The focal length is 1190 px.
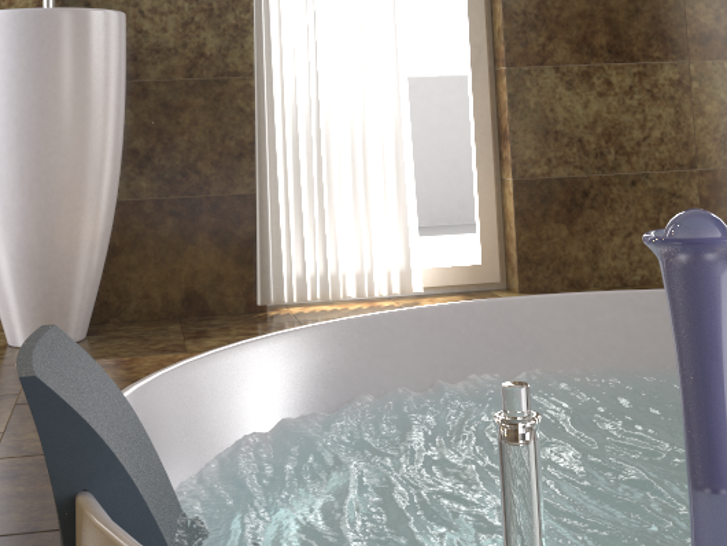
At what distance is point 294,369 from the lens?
7.13 ft

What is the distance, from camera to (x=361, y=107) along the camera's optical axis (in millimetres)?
3689

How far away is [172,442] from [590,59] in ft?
8.05

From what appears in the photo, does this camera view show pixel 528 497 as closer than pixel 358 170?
Yes

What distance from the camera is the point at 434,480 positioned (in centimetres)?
176

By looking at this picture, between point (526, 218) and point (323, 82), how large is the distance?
0.79 meters

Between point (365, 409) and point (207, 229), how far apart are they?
1632mm

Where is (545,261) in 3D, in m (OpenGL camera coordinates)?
(0.58, 0.04, -3.90)

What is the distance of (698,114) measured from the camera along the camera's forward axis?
3.95 m

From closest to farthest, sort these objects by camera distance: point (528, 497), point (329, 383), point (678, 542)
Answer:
point (528, 497)
point (678, 542)
point (329, 383)

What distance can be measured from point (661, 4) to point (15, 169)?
2137 mm

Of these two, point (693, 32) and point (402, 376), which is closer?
point (402, 376)

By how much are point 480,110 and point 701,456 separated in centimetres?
335

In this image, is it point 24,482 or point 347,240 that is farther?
point 347,240

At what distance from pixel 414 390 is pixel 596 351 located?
39 centimetres

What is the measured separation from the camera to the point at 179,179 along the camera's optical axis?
365cm

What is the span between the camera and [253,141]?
368 centimetres

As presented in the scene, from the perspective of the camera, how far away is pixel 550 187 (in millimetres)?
3880

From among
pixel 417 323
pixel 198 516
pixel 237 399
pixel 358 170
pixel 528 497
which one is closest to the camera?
pixel 528 497

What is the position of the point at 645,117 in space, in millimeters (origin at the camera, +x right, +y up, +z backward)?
(927, 501, -3916)

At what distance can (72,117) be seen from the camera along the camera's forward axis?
316 centimetres

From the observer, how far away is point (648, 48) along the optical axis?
12.8 feet

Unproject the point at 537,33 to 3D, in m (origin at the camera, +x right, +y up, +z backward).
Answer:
(0.57, 0.76, -3.81)
